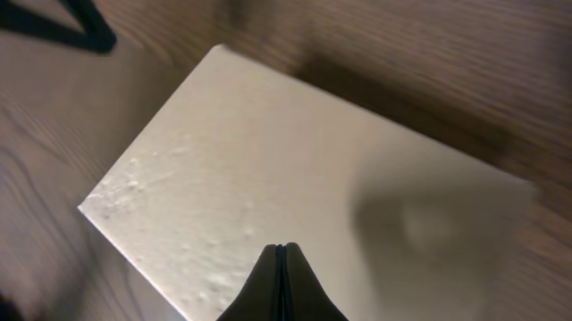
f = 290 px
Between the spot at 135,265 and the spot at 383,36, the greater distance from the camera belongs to the spot at 383,36.
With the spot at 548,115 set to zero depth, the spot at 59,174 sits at 17.9 cm.
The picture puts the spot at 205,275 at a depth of 14.8 cm.
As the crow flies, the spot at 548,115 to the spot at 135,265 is 29.2 cm.
